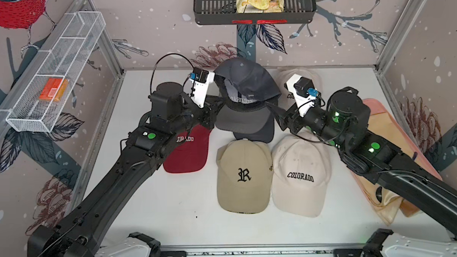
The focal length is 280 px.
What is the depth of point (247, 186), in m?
0.877
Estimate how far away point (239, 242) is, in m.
0.805
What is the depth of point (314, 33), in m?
1.175
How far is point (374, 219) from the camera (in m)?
0.824
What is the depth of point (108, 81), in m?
1.233
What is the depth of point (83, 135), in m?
1.016
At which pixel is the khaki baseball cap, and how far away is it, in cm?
(244, 166), 86.5 cm
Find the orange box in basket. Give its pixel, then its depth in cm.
(53, 89), 72.8 cm
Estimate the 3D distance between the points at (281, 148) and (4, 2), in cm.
86.6
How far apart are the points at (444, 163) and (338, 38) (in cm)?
60.0
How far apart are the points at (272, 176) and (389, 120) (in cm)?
50.5
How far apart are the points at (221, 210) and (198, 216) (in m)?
0.071
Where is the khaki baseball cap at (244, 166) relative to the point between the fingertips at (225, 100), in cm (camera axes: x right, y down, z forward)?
5.7, 21.2, 10.7
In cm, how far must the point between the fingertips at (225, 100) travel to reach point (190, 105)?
12.2
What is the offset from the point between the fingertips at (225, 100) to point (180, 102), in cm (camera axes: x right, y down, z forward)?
-9.1, 0.0, -16.6
